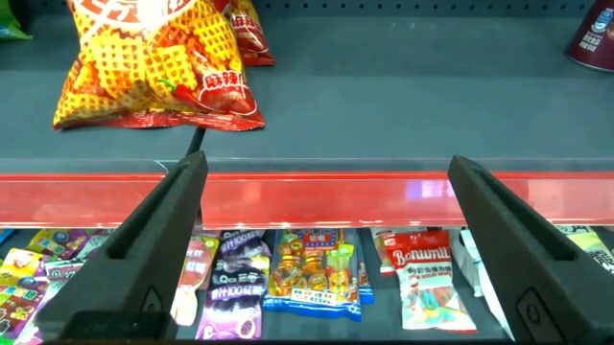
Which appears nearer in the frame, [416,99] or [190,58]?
[190,58]

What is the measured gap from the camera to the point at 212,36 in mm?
212

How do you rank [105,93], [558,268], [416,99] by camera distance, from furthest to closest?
1. [416,99]
2. [105,93]
3. [558,268]

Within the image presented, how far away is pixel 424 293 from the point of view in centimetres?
52.7

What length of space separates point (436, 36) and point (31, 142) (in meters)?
0.395

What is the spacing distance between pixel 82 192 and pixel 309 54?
0.236m

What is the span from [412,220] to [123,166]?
0.196 metres

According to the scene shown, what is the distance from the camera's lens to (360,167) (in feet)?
0.715

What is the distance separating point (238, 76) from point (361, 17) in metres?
0.246

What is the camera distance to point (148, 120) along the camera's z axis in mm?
220

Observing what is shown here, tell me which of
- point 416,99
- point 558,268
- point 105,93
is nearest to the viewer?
point 558,268

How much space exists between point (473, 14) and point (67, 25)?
50.2cm

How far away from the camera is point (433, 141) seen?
0.229 meters

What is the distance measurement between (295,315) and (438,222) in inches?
14.80

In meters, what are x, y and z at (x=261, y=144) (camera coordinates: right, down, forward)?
(-0.032, -0.023, 0.224)

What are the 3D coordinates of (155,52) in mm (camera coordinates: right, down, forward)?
(-95, -79, 197)

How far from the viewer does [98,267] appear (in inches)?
2.79

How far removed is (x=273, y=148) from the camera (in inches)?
8.72

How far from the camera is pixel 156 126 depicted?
222mm

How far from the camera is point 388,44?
344 mm

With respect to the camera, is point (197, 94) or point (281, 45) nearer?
point (197, 94)

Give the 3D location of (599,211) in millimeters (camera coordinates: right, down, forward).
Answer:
(201, 24, 213)

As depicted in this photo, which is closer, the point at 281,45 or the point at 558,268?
the point at 558,268
